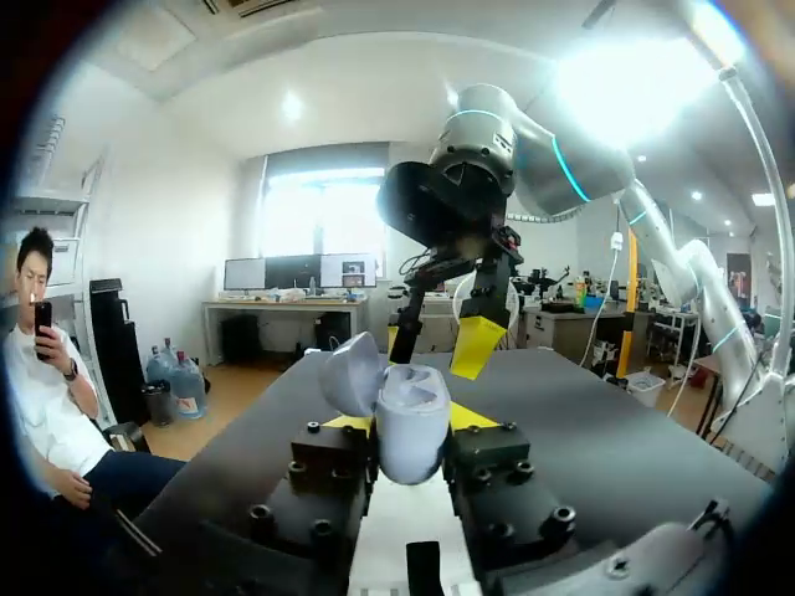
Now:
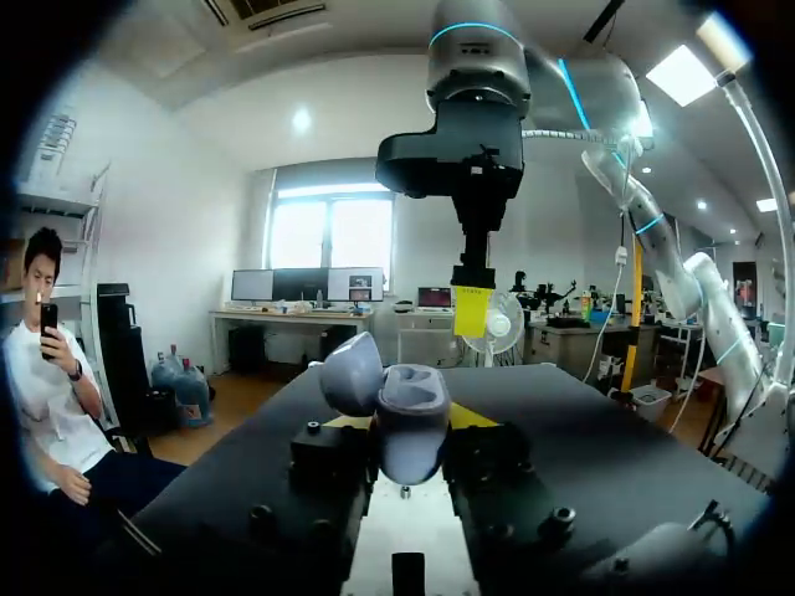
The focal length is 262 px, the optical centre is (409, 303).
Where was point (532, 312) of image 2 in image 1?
[526, 297]
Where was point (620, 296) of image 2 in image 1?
[614, 282]
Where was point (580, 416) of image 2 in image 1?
[579, 404]
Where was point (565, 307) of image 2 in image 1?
[559, 292]
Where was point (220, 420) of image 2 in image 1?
[216, 413]
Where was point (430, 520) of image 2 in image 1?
[434, 514]
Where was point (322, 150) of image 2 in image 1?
[313, 137]
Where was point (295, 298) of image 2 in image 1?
[287, 286]
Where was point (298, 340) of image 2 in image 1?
[292, 328]
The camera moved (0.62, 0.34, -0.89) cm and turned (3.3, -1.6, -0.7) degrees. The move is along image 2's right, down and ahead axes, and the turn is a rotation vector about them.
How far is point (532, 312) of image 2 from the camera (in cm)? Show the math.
In image 1: (526, 297)
Lens distortion: too large to triangulate
Depth by eye ~ 185.8 cm
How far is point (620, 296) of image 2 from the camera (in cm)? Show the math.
In image 1: (614, 282)
Lens distortion: too large to triangulate
Depth by eye ~ 231.9 cm
